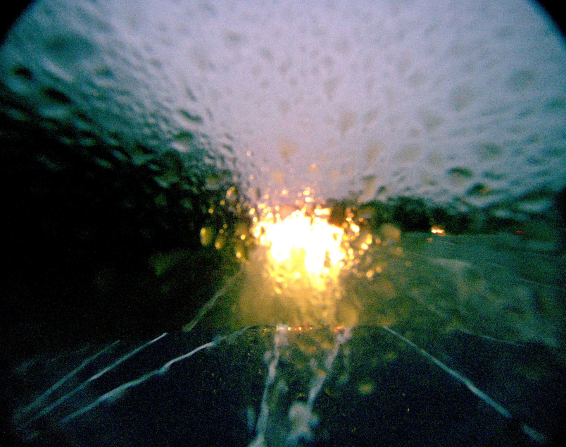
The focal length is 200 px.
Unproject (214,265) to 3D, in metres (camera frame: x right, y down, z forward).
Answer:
(-3.00, 1.70, 8.57)

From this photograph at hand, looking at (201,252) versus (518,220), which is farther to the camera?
(518,220)

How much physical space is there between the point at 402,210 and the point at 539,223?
33.1m

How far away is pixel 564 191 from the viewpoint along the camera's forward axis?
41970 millimetres

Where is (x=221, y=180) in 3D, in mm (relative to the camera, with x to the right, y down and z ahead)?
(-7293, -5234, 23056)

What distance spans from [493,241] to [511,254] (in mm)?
8839

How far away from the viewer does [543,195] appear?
142 ft

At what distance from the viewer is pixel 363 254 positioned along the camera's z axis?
10.6 metres

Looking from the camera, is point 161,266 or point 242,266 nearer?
point 242,266

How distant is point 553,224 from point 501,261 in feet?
199

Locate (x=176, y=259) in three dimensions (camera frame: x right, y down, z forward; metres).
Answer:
(-5.83, 1.83, 10.81)

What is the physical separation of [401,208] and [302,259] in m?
34.5

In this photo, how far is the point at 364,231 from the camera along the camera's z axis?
103ft

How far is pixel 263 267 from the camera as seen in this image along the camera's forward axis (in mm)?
7448

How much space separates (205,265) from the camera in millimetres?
8937

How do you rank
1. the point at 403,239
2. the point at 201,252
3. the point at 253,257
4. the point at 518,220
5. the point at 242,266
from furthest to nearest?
the point at 518,220
the point at 201,252
the point at 253,257
the point at 242,266
the point at 403,239

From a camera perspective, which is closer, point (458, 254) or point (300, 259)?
point (300, 259)

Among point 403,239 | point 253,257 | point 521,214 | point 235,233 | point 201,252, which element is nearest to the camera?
point 403,239

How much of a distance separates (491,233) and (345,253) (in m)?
71.0

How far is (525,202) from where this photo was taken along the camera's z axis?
45314 mm

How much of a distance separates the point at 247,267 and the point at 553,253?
524 inches

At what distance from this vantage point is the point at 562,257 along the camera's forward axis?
7.74m

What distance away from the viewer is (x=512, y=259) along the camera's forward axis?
8.27 metres
